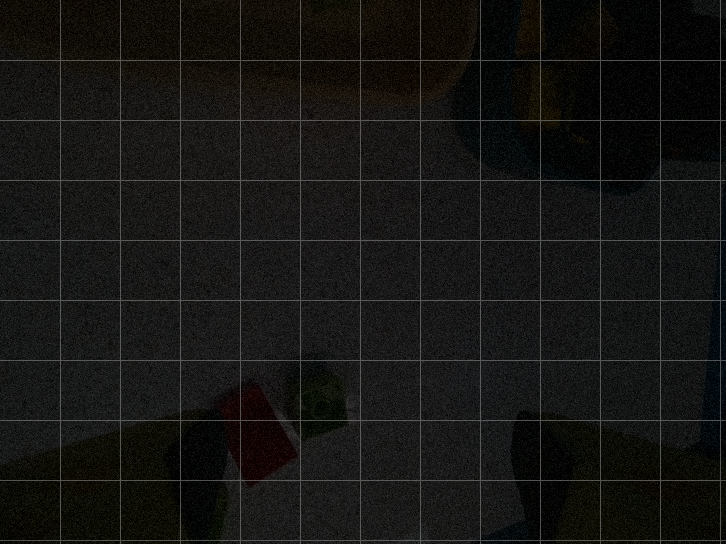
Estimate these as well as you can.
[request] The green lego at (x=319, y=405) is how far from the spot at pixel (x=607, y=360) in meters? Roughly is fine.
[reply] ~0.31 meters
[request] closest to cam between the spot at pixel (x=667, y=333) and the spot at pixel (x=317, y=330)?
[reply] The spot at pixel (x=317, y=330)
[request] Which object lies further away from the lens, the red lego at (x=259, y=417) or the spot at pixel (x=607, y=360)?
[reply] The spot at pixel (x=607, y=360)
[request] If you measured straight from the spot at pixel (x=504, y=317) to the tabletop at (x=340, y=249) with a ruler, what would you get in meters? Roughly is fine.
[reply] ~0.16 meters
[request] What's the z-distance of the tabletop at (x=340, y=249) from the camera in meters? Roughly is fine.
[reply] ~0.29 meters
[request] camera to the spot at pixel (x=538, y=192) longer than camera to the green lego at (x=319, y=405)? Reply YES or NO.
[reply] YES
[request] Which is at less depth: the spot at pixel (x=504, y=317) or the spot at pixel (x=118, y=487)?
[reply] The spot at pixel (x=118, y=487)
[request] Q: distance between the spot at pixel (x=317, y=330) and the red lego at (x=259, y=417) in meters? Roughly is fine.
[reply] ~0.06 meters
